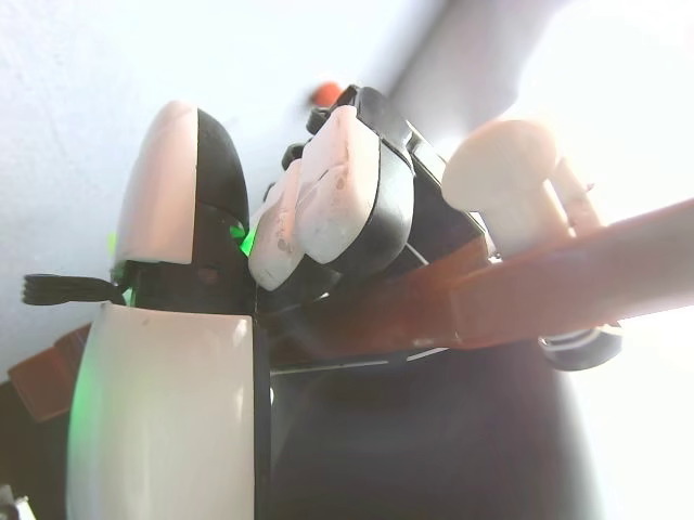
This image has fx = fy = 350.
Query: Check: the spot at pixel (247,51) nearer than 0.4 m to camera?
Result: Yes
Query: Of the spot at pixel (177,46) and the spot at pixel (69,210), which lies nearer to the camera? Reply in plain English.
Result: The spot at pixel (177,46) is closer to the camera.
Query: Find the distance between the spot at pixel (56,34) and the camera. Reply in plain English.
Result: 0.174 m from the camera.
